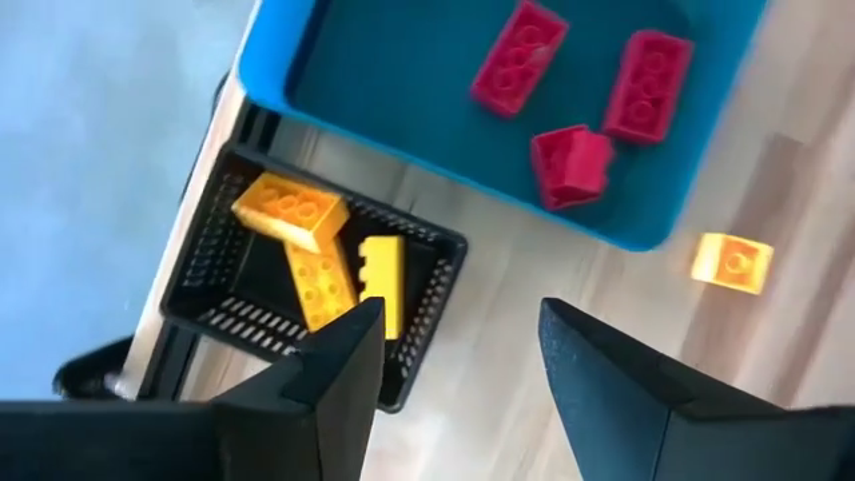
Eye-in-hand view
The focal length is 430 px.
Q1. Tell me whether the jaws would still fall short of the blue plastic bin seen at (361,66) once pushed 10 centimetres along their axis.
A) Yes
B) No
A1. A) Yes

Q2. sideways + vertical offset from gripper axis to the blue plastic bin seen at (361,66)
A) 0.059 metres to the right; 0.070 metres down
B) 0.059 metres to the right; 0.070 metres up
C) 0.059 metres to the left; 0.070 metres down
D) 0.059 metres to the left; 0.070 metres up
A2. D) 0.059 metres to the left; 0.070 metres up

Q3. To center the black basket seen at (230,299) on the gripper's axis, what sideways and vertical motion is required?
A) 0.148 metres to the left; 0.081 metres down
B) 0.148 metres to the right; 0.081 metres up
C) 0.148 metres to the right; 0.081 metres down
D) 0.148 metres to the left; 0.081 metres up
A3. A) 0.148 metres to the left; 0.081 metres down

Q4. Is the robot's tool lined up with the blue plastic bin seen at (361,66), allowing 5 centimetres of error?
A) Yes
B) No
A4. B) No

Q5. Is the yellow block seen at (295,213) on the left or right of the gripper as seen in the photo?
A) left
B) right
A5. A) left

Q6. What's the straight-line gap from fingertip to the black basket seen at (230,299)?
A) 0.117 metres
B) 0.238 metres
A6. B) 0.238 metres

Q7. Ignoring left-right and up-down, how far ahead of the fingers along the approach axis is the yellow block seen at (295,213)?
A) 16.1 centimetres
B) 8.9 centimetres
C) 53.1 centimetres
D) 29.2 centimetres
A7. A) 16.1 centimetres

